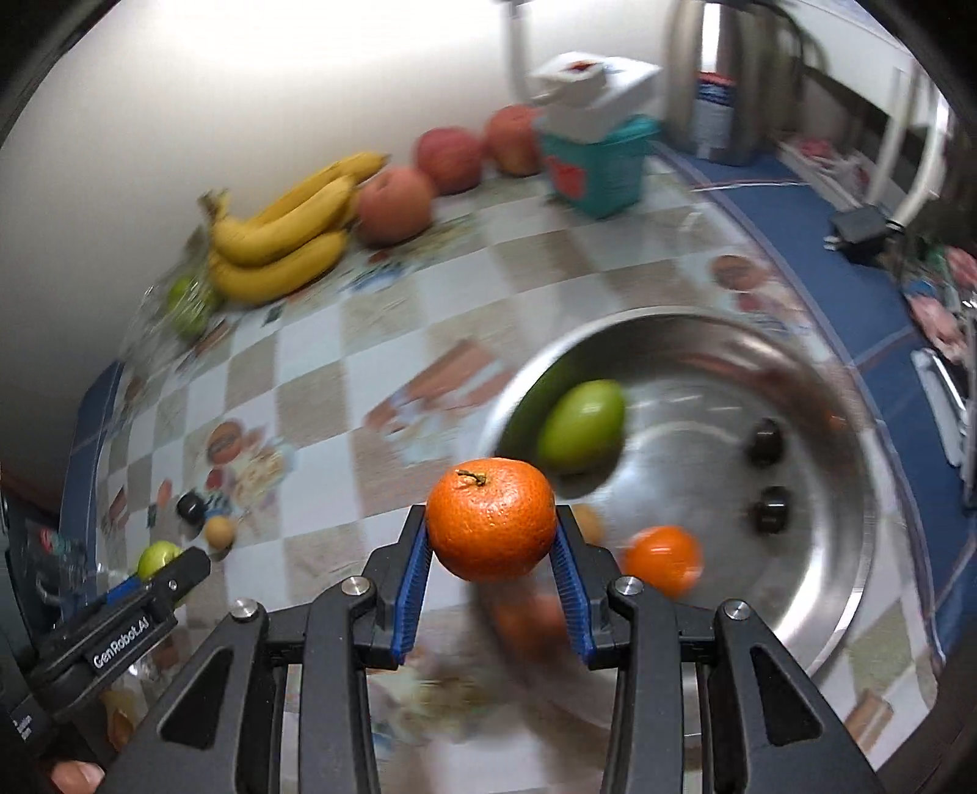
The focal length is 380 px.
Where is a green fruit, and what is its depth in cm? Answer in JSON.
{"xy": [584, 425], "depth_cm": 17.7}
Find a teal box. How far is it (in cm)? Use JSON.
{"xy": [596, 165], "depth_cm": 22.9}
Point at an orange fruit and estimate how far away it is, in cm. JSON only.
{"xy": [663, 559], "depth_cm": 14.5}
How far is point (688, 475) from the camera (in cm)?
18.7
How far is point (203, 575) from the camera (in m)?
0.148
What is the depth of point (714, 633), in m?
0.063
